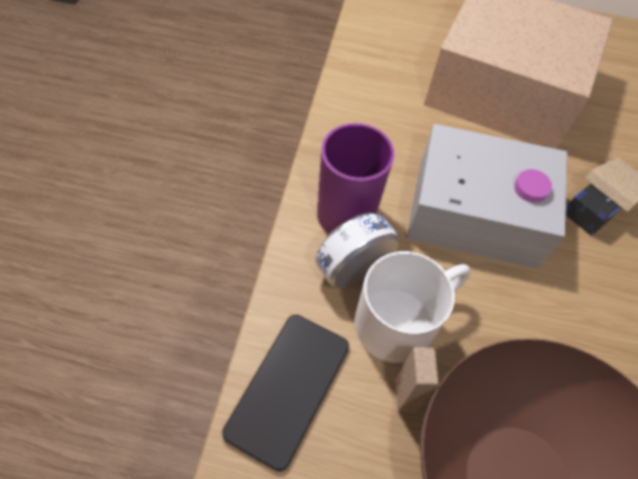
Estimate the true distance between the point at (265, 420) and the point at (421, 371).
About 0.158 meters.
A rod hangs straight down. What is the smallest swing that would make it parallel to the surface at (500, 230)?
About 0°.
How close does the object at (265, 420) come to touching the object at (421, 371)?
About 0.054 meters.
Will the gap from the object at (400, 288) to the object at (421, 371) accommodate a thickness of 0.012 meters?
Yes.
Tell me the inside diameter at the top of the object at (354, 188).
About 0.066 meters.
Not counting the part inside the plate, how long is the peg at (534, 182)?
About 0.011 meters.
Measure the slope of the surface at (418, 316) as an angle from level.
About 0°.
